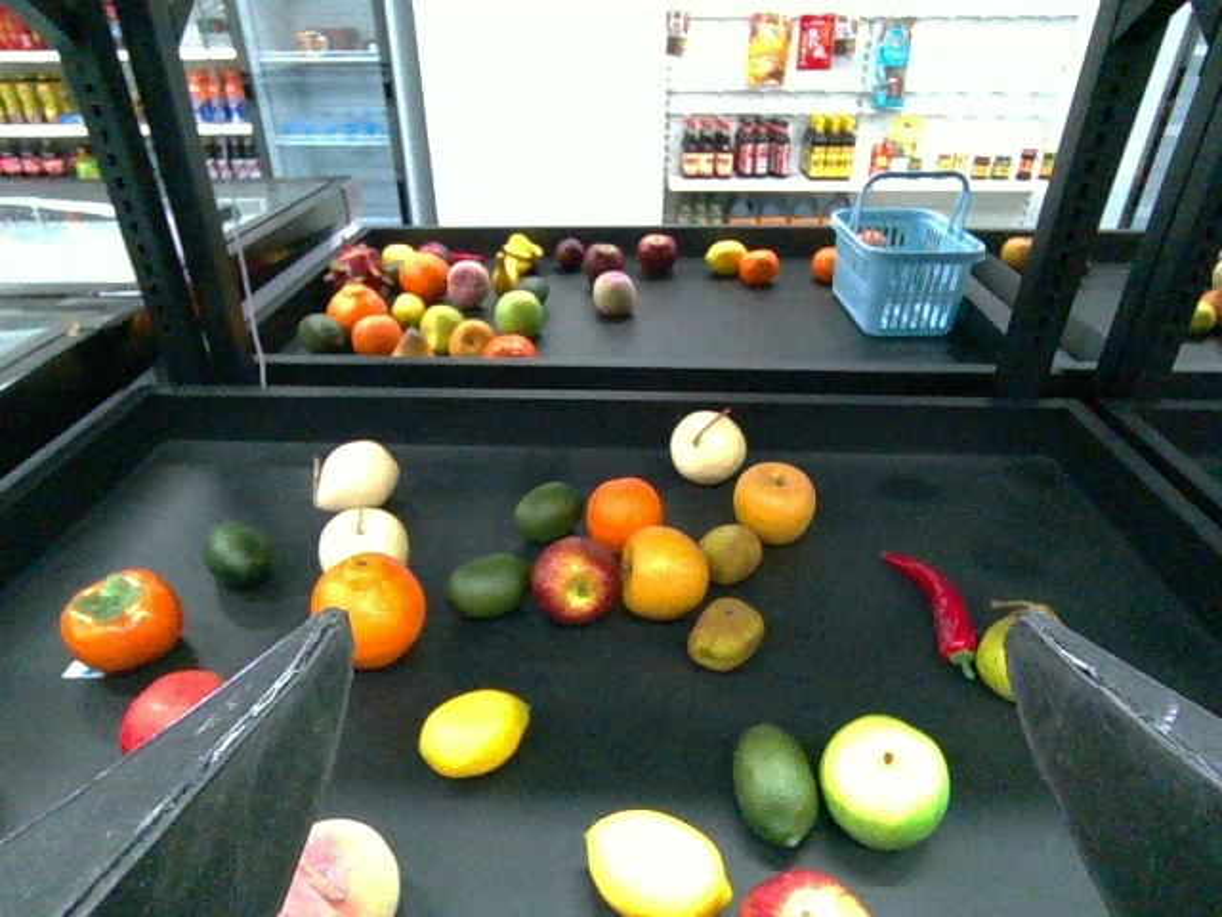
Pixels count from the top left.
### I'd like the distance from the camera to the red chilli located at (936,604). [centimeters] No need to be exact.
Around 70 centimeters.

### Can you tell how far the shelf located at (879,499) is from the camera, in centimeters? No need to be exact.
Around 88 centimeters.

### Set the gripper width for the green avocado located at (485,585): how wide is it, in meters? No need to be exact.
Around 0.07 meters.

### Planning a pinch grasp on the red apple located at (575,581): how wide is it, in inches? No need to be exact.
Around 3 inches.

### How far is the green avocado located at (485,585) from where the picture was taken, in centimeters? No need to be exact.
Around 69 centimeters.

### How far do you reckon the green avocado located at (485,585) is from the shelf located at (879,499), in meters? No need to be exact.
Around 0.47 meters.

